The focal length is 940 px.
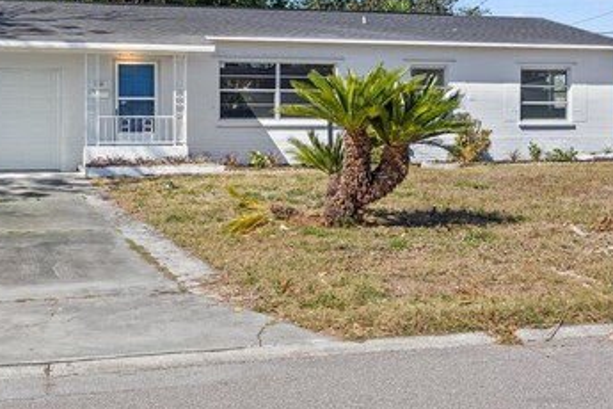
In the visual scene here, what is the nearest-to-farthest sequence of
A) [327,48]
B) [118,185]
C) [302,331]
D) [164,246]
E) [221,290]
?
[302,331], [221,290], [164,246], [118,185], [327,48]

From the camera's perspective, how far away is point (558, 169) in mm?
20537

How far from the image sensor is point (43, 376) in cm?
581

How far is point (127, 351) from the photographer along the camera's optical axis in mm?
6336

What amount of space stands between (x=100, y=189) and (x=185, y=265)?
7.45m

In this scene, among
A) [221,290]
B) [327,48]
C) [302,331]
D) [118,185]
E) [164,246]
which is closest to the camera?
[302,331]

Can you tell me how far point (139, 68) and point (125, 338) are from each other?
1417cm

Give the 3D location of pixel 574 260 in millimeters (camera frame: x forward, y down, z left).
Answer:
(9476, 544, -2639)

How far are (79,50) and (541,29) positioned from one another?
1292 cm

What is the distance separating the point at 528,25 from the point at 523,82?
108 inches

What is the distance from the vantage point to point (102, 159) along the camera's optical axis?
19.1 m

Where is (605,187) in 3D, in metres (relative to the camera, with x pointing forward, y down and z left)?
(16.78, -0.31, -5.22)

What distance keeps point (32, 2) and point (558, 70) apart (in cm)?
1335

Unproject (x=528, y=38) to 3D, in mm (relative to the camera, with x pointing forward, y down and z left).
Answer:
(23890, -4209, -5610)

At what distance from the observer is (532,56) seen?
77.8 ft

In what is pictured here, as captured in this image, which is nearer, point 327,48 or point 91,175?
point 91,175

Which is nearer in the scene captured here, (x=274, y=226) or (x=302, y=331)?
(x=302, y=331)

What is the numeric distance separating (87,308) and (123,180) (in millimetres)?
10377

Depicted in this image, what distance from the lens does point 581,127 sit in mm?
24322

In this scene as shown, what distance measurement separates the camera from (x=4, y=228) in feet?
38.4

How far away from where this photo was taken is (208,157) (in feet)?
68.0

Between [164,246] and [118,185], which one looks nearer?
[164,246]

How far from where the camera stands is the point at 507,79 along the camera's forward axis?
23549 mm
